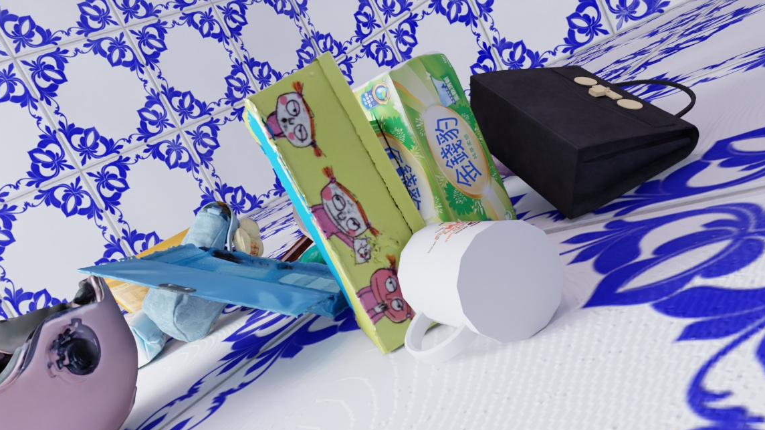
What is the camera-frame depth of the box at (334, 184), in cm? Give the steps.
Opposite edges: (260, 90), (401, 346)
Physical size parallel to the image plane ≈ 23.8 cm
Apparent size = √((401 - 260)² + (346 - 90)²) = 292 px
Focal length ≈ 610 px
Distance = focal length × physical size / apparent size = 610 × 23.8 / 292 = 49.7 cm
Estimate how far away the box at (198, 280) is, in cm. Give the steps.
Opposite edges: (82, 268), (345, 308)
Physical size parallel to the image plane ≈ 26.3 cm
Apparent size = √((345 - 82)² + (308 - 268)²) = 266 px
Distance = focal length × physical size / apparent size = 610 × 26.3 / 266 = 60.3 cm
